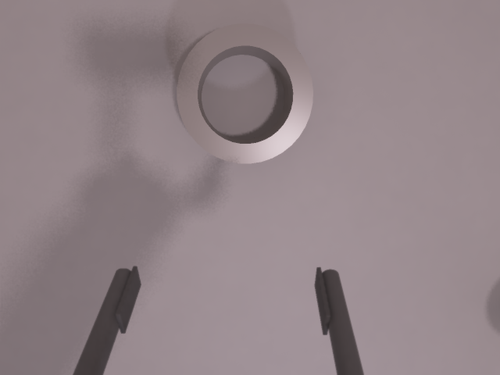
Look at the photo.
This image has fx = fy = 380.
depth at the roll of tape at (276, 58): 11.8 inches
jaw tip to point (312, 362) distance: 12.4 inches
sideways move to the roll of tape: 1.1 inches right
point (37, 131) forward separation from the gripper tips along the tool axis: 8.4 inches
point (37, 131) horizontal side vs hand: left
